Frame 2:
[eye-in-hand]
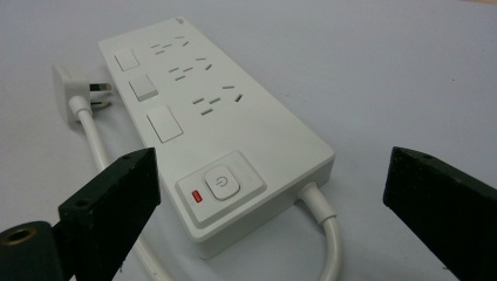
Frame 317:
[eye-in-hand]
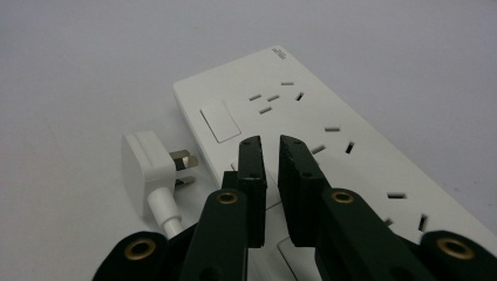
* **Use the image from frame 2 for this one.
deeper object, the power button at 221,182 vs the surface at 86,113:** The surface at 86,113.
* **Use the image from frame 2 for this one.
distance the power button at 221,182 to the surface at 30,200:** 12 centimetres.
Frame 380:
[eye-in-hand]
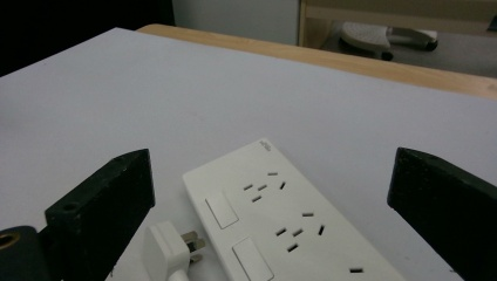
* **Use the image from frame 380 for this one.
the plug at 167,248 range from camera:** 15 centimetres.
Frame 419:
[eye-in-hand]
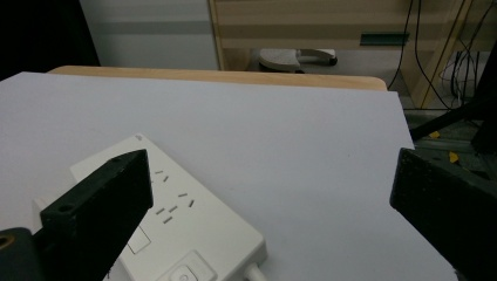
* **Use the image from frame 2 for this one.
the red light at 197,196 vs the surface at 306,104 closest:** The red light at 197,196.
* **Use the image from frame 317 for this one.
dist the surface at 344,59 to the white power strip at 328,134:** 11 centimetres.
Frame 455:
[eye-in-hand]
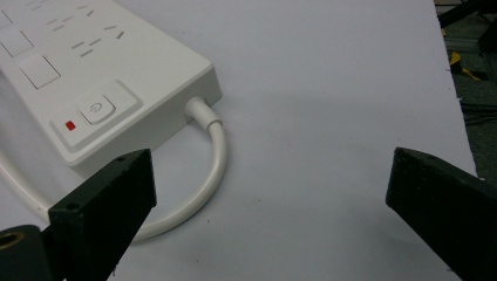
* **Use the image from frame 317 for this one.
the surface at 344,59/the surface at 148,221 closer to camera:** The surface at 148,221.
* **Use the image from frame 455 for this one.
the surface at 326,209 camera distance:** 11 centimetres.
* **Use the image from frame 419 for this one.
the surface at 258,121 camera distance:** 35 centimetres.
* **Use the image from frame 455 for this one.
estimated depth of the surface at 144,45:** 15 centimetres.
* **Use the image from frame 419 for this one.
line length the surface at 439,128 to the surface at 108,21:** 188 centimetres.
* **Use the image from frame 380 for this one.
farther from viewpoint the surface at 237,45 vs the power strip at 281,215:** The surface at 237,45.
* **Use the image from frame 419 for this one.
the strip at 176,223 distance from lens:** 20 centimetres.
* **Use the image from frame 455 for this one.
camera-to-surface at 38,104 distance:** 13 centimetres.
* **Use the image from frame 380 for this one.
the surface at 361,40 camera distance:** 157 centimetres.
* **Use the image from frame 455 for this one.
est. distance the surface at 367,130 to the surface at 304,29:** 10 centimetres.
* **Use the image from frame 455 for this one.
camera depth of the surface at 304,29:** 19 centimetres.
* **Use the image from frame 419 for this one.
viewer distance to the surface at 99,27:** 153 centimetres.
